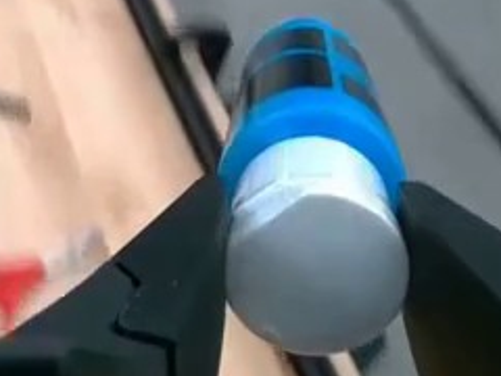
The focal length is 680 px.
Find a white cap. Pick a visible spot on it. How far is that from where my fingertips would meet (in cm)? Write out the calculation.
Where the fingertips would meet: at (314, 207), depth ≈ 10.9 cm
White cap: at (316, 257), depth ≈ 9.3 cm
Forward = object depth - fingertip depth = 9.3 - 10.9 = -1.6 cm
Right of the fingertips ≈ -0.1 cm
Down from the fingertips ≈ 0.4 cm
Distance = sqrt(forward^2 + right^2 + down^2) = sqrt((-1.6)^2 + (-0.1)^2 + 0.4^2) = 1.7 cm
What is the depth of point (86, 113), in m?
0.563
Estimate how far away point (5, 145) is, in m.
0.520
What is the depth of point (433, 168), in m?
1.907
